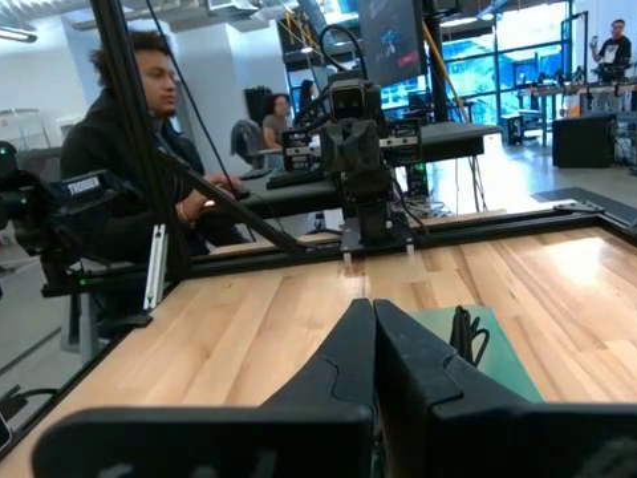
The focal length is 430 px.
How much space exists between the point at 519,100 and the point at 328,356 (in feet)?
18.282

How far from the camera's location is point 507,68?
4732 millimetres

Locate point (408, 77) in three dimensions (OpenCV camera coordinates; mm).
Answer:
(230, -413, 1098)

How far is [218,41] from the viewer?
495.9 cm

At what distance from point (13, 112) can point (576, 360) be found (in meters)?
5.769

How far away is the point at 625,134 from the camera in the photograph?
4.255 metres

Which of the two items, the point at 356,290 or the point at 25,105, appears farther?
the point at 25,105

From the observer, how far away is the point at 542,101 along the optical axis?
4814 millimetres

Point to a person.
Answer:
(102, 140)

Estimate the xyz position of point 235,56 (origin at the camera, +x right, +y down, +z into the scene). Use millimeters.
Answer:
(-953, -2102, 5006)

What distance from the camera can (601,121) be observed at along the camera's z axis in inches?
171.83

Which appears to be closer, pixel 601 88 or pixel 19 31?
pixel 601 88

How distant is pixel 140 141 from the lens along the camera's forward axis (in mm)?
699

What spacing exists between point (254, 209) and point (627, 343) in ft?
2.809

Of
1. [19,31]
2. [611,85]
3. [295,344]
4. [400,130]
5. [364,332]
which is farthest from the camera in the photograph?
[19,31]

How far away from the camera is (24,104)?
4.786 m

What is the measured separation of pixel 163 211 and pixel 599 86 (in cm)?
483.1

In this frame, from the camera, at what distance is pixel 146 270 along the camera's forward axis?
0.808 meters
